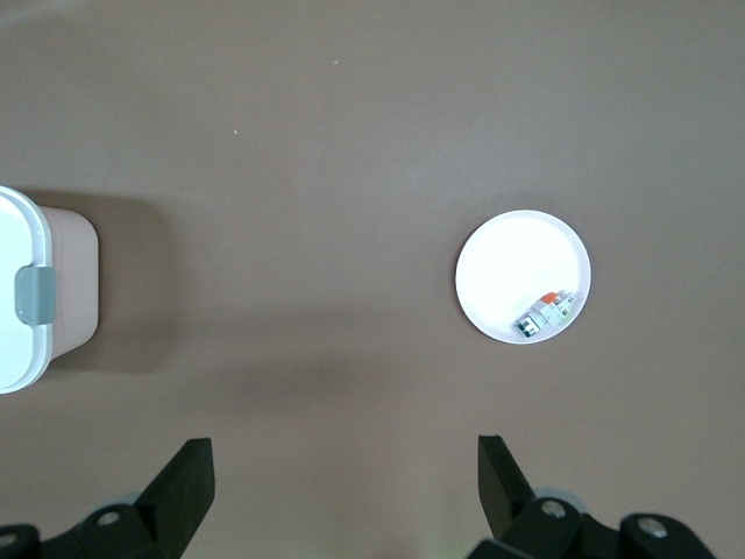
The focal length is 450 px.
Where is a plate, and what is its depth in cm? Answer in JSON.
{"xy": [524, 255], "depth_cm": 62.9}
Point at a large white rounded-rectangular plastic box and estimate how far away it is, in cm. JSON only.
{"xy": [48, 243], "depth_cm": 49.9}
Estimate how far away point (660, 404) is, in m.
0.65
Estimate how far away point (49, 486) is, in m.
0.69
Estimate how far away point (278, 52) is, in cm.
61.2
